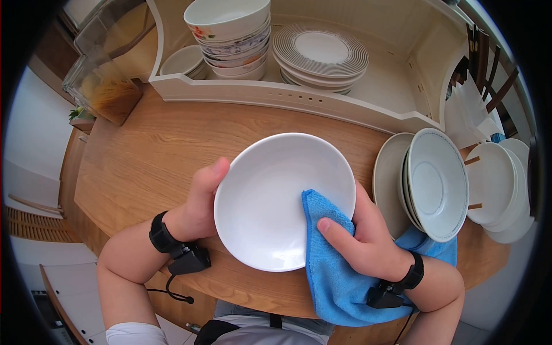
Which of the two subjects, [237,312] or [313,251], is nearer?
[313,251]

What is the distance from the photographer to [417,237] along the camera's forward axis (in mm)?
193

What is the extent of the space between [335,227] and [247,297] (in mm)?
178

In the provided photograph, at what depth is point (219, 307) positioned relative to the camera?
0.425 meters

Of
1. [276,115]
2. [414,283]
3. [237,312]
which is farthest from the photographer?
[237,312]

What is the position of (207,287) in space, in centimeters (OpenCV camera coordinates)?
(-10.7, 17.9, 23.1)

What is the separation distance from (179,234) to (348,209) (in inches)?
7.99

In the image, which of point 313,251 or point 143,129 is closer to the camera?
point 313,251

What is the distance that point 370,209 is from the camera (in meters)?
0.173

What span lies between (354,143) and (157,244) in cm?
33.6

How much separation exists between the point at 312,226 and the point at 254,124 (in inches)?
7.29

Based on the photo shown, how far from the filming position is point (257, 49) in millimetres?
204

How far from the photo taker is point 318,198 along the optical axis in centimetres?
18.8

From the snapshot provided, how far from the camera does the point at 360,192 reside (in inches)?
7.15

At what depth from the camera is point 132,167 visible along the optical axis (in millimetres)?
280

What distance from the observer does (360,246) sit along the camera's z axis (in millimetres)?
158

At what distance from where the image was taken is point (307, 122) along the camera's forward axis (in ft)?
0.926

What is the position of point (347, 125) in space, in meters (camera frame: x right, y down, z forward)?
(0.128, -0.088, 0.278)

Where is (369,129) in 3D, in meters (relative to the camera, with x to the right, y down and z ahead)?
(0.172, -0.085, 0.277)

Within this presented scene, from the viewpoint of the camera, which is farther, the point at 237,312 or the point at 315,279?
the point at 237,312

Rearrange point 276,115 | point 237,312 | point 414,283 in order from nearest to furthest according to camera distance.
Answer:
point 414,283 → point 276,115 → point 237,312

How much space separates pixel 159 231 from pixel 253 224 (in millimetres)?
129

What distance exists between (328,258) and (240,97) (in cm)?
27.5
